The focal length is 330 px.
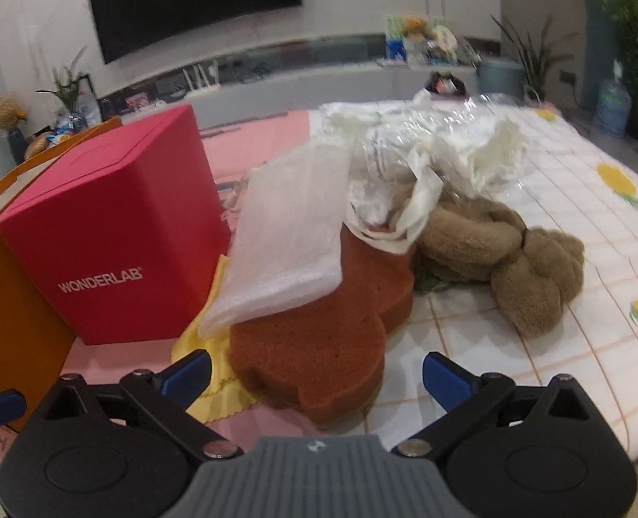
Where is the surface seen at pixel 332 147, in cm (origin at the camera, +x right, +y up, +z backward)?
(0.9, 7.0, -20.1)

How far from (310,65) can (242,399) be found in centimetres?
189.2

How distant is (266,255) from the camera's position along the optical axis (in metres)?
0.16

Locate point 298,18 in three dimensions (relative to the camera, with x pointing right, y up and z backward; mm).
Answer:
(-109, 1312, -1446)

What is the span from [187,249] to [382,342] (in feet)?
0.36

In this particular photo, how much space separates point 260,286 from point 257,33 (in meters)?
1.87

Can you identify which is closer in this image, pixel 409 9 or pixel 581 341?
pixel 581 341

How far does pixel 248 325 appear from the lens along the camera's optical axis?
0.492 ft

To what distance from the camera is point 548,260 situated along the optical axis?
5.77 inches

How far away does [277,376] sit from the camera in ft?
0.43

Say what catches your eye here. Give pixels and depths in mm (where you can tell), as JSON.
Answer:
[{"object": "yellow cloth", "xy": [221, 378], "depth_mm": 157}, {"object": "brown plush toy", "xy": [508, 260], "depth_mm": 160}, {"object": "white foam sheet", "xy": [288, 238]}, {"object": "checked tablecloth", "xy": [566, 353], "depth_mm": 142}, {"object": "rust-brown sponge", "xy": [324, 344], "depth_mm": 138}]

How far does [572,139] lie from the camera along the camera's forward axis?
0.38m

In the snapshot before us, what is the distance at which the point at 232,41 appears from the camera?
59.39 inches

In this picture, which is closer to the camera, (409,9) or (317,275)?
(317,275)

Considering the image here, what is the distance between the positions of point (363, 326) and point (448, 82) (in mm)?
1406

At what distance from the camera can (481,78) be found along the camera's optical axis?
1346 millimetres

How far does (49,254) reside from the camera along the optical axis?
0.14 metres

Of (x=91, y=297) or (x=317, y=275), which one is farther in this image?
(x=91, y=297)
